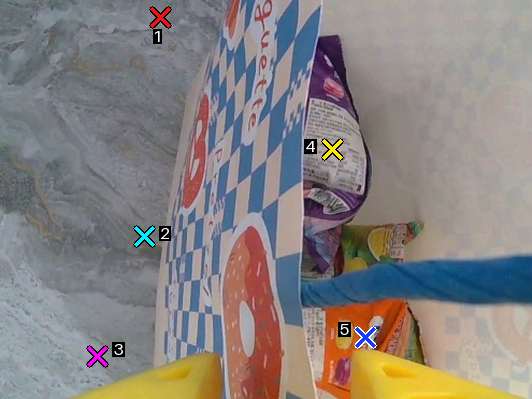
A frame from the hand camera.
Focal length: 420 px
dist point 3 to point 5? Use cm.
~18.7cm
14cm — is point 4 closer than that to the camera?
No
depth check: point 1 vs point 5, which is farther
Point 1
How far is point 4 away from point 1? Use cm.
~20.2cm
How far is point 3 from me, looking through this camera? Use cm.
~29.7cm
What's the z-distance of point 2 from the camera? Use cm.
~32.7cm
